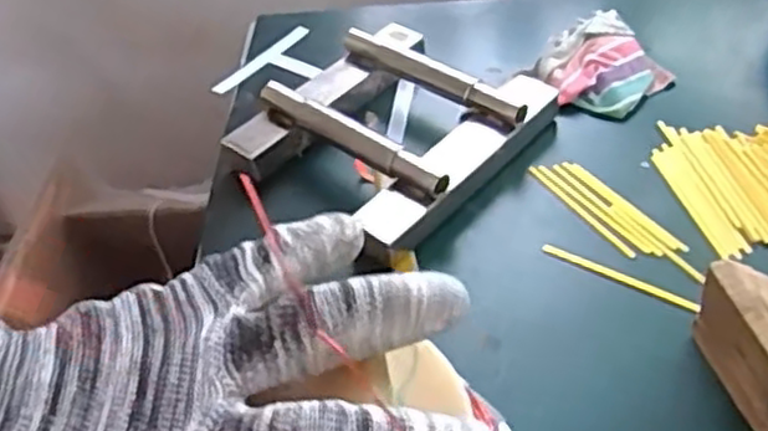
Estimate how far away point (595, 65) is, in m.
0.68
